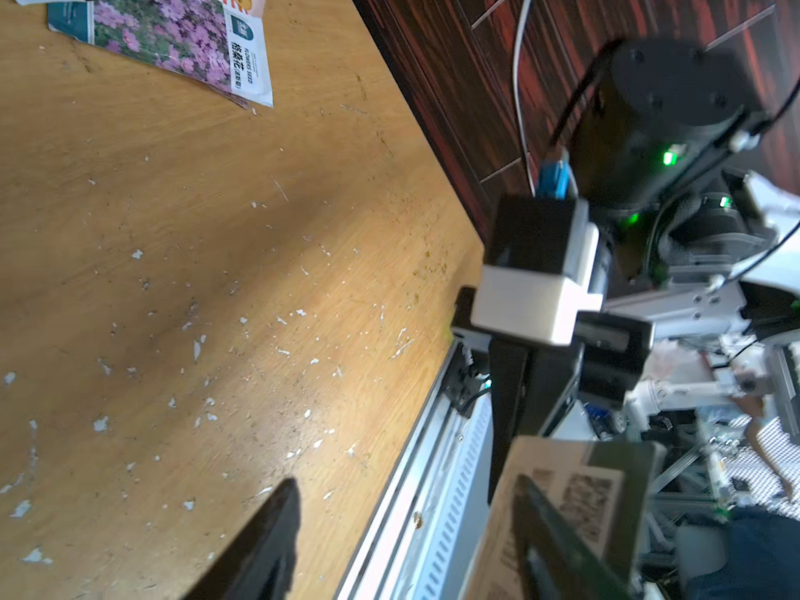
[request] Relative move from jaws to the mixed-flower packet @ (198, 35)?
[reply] left 20.2 cm, up 15.5 cm, forward 35.7 cm
